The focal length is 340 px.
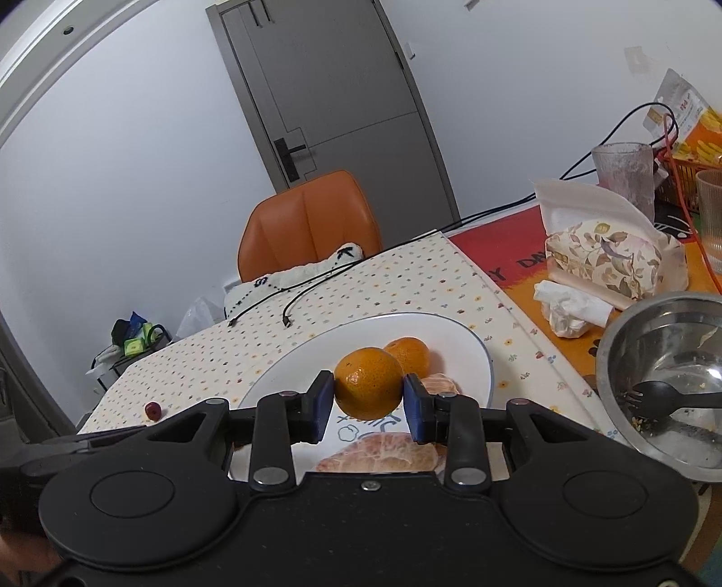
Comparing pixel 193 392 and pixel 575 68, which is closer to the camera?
pixel 193 392

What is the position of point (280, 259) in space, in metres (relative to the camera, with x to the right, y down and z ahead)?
(-0.283, -0.120, 1.018)

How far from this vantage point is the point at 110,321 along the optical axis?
5.774 ft

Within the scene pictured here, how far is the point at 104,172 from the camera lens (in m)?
1.421

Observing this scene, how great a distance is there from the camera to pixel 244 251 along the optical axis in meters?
0.995

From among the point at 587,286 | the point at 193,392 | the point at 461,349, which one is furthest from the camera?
the point at 193,392

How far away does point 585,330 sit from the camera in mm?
242

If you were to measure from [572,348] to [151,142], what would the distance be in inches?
80.14

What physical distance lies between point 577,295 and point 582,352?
0.046 m

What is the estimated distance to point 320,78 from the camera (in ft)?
4.769

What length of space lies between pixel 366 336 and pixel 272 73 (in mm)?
1689

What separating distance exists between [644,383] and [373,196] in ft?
5.545

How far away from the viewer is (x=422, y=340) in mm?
285

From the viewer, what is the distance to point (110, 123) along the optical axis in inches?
51.88

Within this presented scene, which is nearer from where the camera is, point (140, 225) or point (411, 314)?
point (411, 314)

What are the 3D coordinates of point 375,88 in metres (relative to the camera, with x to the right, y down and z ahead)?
(0.022, -1.091, 1.514)

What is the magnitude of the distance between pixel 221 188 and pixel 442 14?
1362mm

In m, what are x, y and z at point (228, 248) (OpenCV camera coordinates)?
(-0.789, -0.276, 1.736)

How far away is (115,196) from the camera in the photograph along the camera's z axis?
1.493 metres

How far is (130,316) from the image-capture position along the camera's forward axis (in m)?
1.772

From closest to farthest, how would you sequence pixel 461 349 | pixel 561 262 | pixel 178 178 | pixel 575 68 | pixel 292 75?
1. pixel 461 349
2. pixel 561 262
3. pixel 575 68
4. pixel 292 75
5. pixel 178 178

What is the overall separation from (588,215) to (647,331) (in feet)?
0.450

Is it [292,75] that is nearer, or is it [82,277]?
[292,75]
